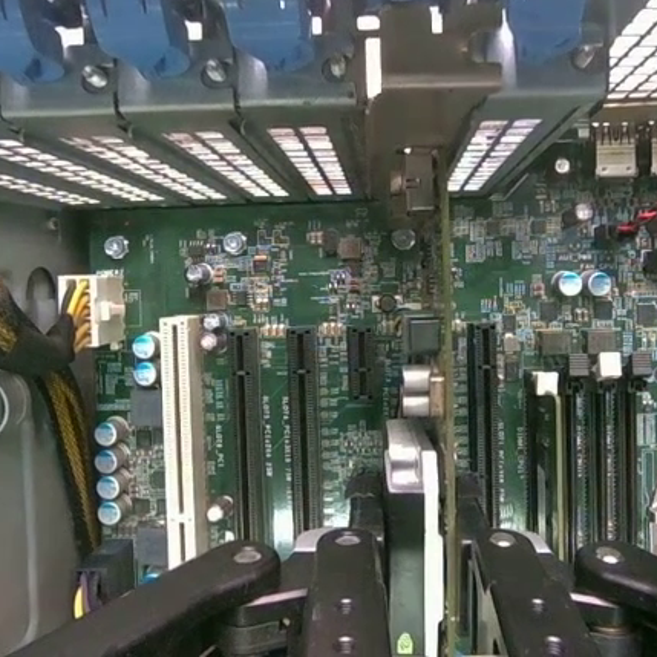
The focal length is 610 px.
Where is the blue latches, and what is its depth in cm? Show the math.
Position in the image: (140, 0)
Edge pixels: (90, 20), (172, 2)
Size in pixels = √((172 − 90)² + (20 − 2)²) = 84 px
Physical size ≈ 1.2 cm
Distance from the camera = focal length × physical size ÷ size in pixels = 610 × 1.2 ÷ 84 = 8.7 cm
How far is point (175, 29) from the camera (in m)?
0.093
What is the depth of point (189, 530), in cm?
20.0
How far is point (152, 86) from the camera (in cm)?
10.1
